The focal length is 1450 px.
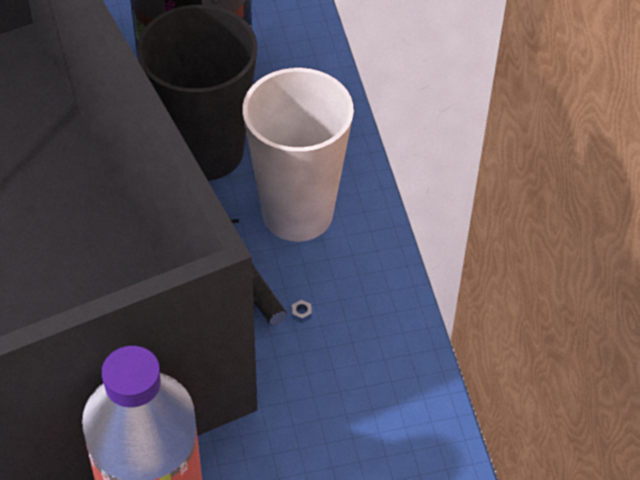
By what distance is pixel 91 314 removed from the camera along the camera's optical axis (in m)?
0.774

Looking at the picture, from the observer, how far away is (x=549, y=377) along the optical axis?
4.878ft

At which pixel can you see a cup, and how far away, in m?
[302,171], 0.940 m

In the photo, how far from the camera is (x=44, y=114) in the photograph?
1078 millimetres

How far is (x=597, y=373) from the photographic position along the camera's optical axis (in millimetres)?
1334

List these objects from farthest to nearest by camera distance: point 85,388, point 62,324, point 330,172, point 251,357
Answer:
1. point 330,172
2. point 251,357
3. point 85,388
4. point 62,324

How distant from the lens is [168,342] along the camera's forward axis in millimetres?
824

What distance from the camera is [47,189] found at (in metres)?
1.036

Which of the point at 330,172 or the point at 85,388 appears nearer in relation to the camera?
the point at 85,388

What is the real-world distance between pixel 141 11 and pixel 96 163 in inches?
4.51

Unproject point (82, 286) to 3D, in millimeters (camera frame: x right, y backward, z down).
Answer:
(-162, -987, 32)

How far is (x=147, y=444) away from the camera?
2.547 ft

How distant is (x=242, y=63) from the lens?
1.013 meters

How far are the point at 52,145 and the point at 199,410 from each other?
10.49 inches

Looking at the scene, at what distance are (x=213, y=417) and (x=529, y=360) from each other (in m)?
0.698

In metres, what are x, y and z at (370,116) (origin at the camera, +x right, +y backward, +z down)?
(0.038, -1.086, -0.092)

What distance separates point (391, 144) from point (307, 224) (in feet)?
3.641

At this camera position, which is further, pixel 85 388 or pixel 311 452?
pixel 311 452
